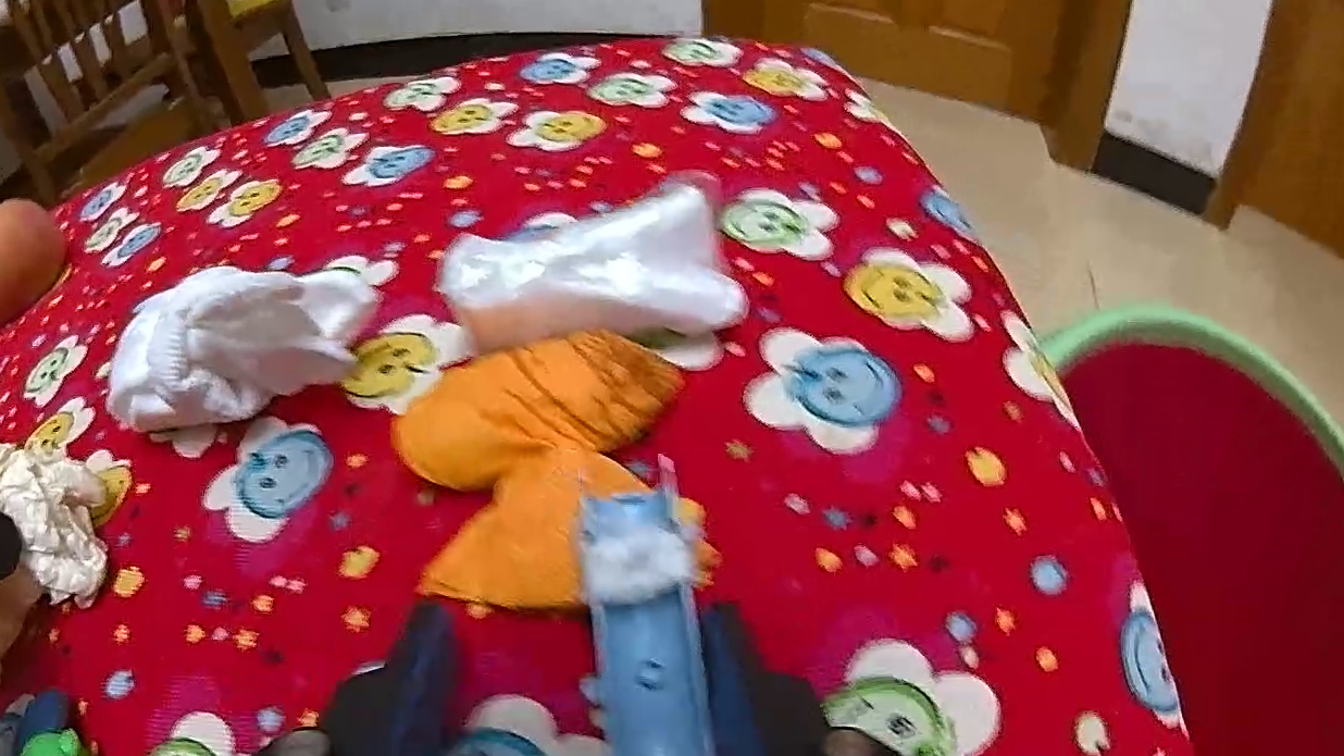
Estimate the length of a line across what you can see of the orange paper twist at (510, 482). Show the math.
Real size ≈ 6.0 cm
Opposite edges: (468, 608), (559, 339)
Size in the image = √((559 − 468)² + (608 − 339)²) = 284 px
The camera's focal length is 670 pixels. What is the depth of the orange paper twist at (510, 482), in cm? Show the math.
Distance from the camera = focal length × real size ÷ size in the image = 670 × 6.0 ÷ 284 = 14.2 cm
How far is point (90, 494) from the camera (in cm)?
15.0
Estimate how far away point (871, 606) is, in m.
0.123
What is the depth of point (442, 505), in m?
0.152
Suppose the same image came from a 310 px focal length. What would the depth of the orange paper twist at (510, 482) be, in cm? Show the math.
Distance from the camera = focal length × real size ÷ size in the image = 310 × 6.0 ÷ 284 = 6.5 cm
